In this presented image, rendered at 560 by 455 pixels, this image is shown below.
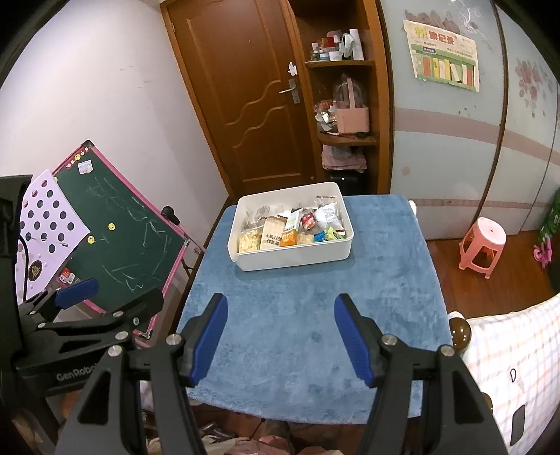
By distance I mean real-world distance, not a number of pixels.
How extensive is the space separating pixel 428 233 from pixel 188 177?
1.774 metres

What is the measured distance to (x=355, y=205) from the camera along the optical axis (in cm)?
67.5

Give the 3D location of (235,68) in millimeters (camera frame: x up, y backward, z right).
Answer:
(1258, -1164, -329)

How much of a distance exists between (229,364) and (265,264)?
268mm

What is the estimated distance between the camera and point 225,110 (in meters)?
1.433

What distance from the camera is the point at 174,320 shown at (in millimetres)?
1205

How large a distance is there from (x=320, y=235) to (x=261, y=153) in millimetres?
1377

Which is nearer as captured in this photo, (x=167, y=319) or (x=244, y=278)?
(x=244, y=278)

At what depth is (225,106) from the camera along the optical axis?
1407 mm

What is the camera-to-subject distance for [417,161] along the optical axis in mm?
894

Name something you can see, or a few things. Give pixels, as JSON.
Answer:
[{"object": "checked bed cover", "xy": [508, 350]}]

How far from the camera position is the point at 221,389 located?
0.372 metres

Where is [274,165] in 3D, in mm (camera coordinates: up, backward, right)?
(654, -1776, -54)

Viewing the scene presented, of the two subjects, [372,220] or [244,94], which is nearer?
[372,220]

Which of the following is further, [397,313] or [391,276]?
[391,276]

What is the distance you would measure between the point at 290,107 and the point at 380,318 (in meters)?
1.513

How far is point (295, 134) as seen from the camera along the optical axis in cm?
153.4

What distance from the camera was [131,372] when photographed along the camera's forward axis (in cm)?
6.2
